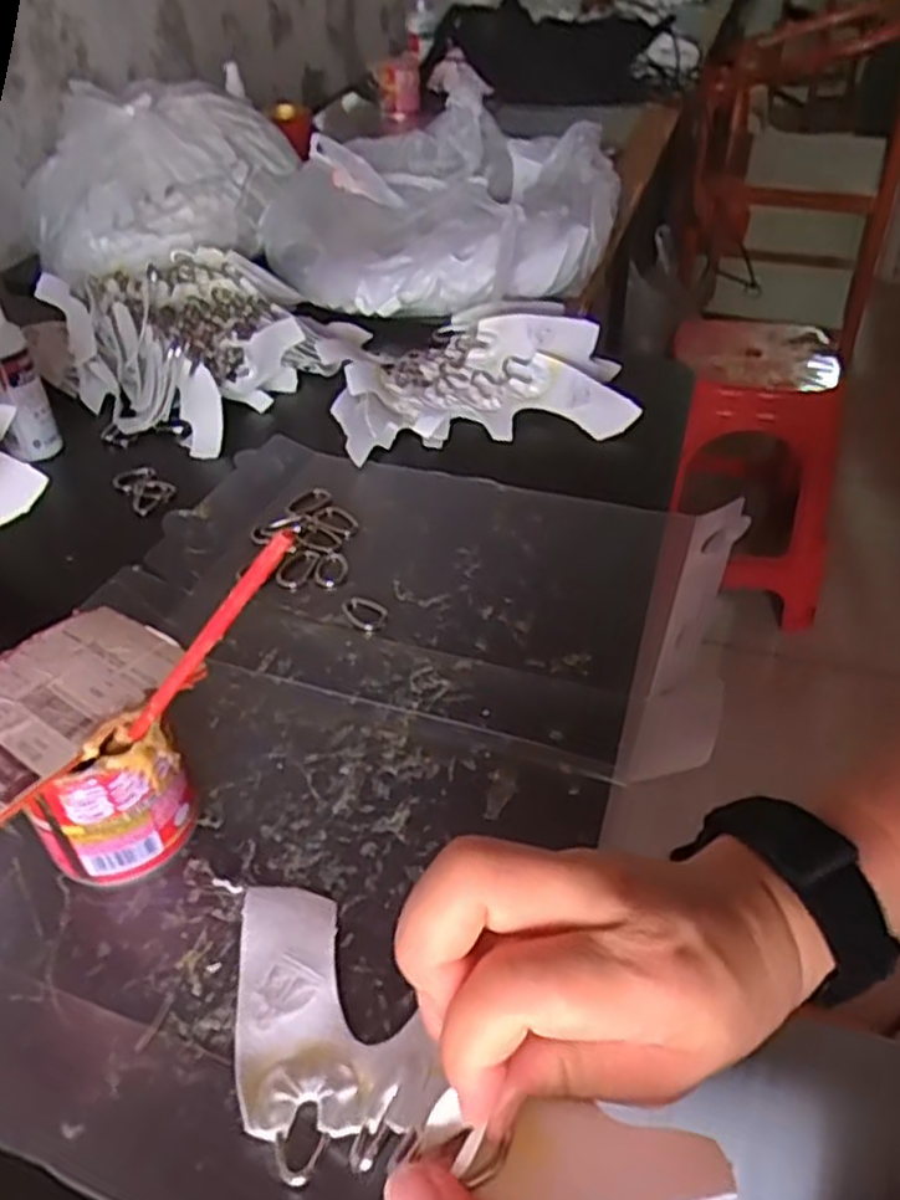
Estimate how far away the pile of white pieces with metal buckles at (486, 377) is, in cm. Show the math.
Endpoints: (332, 404), (618, 371)
Physical span: about 21.9 cm
Span in the image = sqrt((618 - 332)^2 + (404 - 371)^2) = 288 px
Focal length: about 870 px
Distance from the camera = focal length * physical span / span in the image = 870 * 21.9 / 288 = 66.2 cm
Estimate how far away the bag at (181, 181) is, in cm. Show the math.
Endpoints: (35, 173), (295, 171)
Physical span: about 24.3 cm
Span in the image = sqrt((295 - 35)^2 + (173 - 171)^2) = 260 px
Distance from the camera = focal length * physical span / span in the image = 870 * 24.3 / 260 = 81.3 cm
